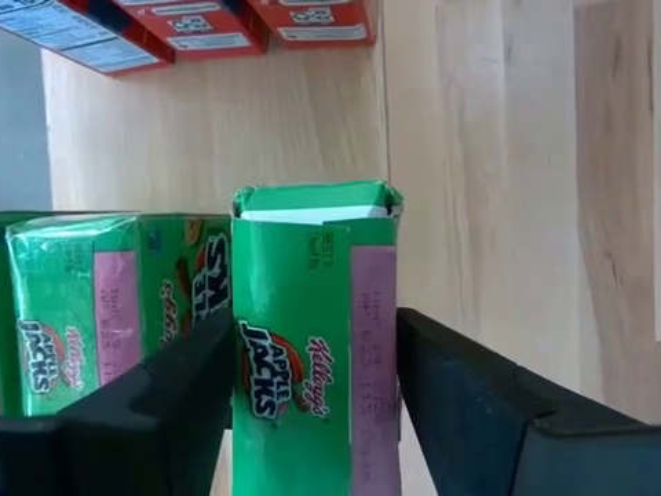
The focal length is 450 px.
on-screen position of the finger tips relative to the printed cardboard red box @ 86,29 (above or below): below
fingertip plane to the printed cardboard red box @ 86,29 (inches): 4.3
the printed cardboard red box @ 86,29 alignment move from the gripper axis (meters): 0.091 to the left, 0.079 up
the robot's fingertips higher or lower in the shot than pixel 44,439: higher
